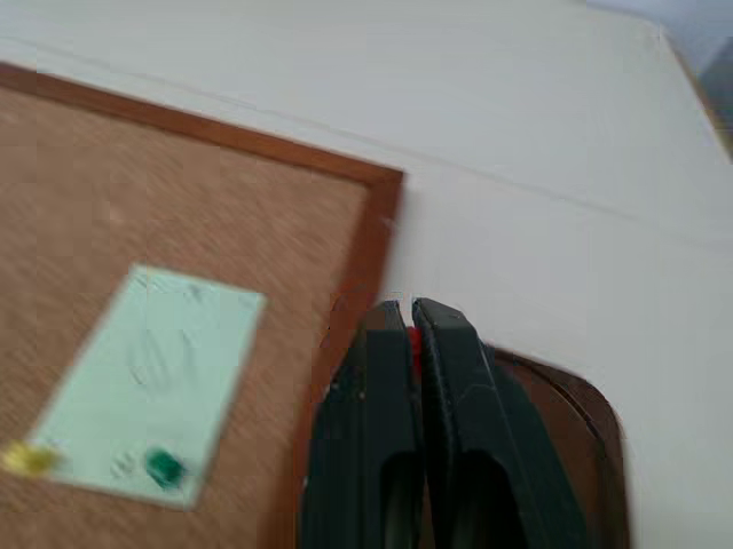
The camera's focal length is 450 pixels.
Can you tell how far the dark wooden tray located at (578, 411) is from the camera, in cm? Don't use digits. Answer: seventeen centimetres
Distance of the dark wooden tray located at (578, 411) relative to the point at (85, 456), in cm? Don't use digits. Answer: sixteen centimetres
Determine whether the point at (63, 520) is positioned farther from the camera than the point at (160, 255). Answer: no
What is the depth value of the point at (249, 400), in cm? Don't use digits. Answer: fifteen centimetres
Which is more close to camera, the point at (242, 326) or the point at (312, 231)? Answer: the point at (242, 326)
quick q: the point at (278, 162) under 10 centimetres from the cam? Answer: no
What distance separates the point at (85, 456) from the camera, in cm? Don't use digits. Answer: thirteen centimetres
